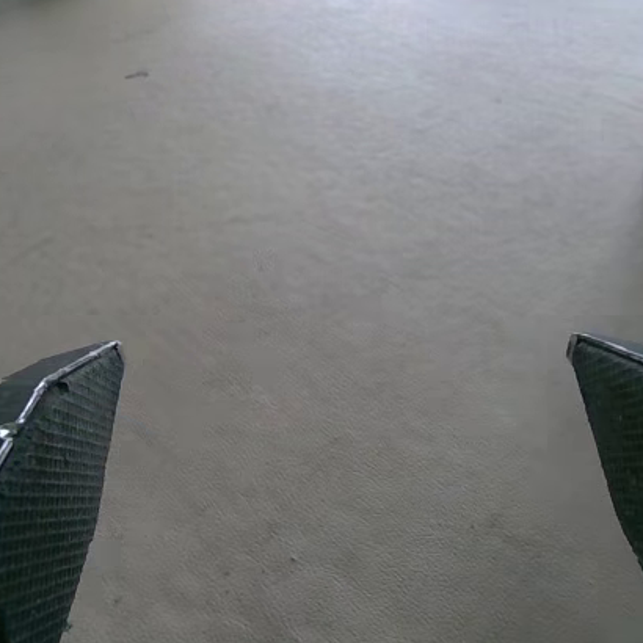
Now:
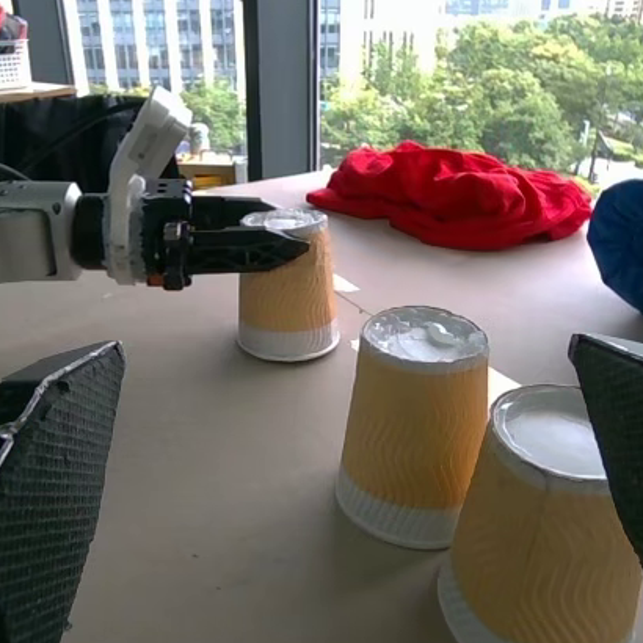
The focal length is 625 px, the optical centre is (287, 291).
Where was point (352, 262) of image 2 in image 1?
out of view
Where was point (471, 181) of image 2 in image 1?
out of view
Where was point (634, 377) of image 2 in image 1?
on the gripper
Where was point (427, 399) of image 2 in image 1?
out of view
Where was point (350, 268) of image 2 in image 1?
out of view
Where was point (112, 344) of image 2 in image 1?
on the gripper
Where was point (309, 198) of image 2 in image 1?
out of view
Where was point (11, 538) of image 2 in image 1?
on the gripper
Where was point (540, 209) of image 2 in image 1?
out of view
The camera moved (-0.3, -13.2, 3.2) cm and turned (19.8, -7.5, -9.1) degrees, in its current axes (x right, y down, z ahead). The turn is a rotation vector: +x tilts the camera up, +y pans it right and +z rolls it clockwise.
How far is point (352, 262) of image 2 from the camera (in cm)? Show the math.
Same point in image 1: out of view, so can't triangulate
Estimated depth ≈ 55.6 cm
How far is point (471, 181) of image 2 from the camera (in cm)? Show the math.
Same point in image 1: out of view, so can't triangulate
Estimated depth ≈ 59.1 cm
